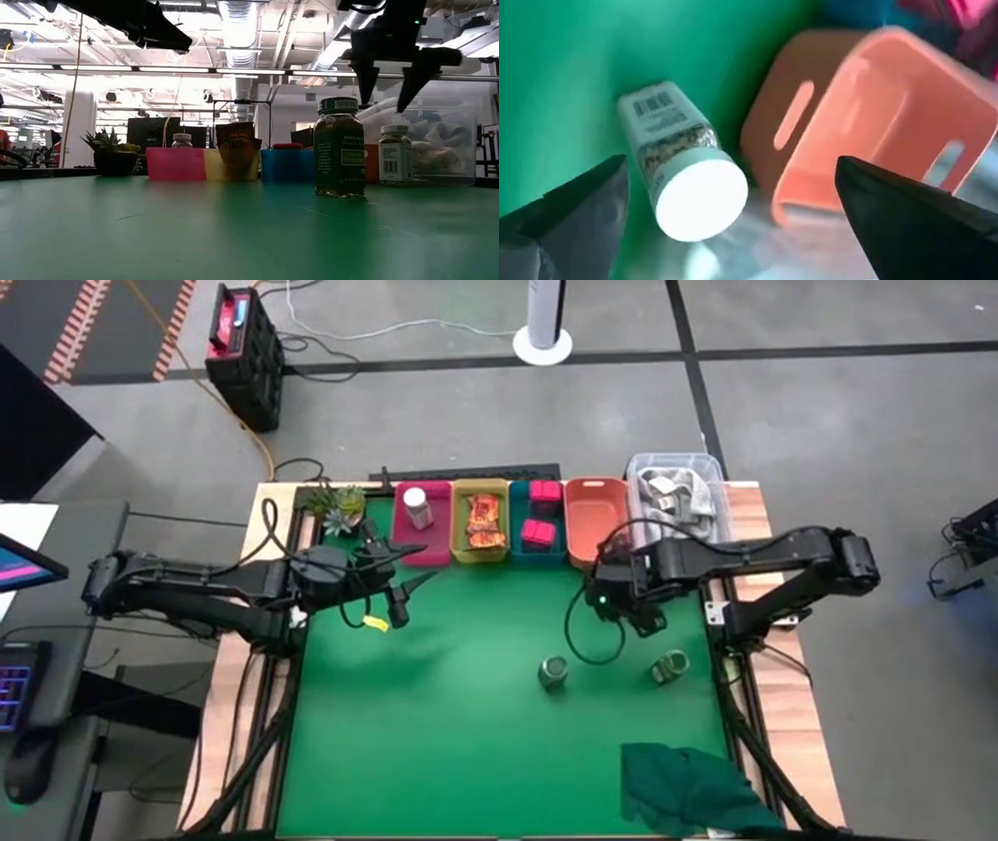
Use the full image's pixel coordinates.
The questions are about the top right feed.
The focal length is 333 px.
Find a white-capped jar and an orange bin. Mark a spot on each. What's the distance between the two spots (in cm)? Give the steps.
White-capped jar: pixel (680, 168), depth ≈ 14.3 cm
Orange bin: pixel (876, 121), depth ≈ 33.2 cm
Gap across the image ≈ 18.3 cm
Depth gap = 33.2 − 14.3 = 18.9 cm
Straight-line distance = √(gap across the image² + depth gap²) = √(18.3² + 18.9²) = 26.3 cm
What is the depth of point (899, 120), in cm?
33.6
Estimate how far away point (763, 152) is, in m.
0.230
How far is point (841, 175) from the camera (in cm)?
10.6
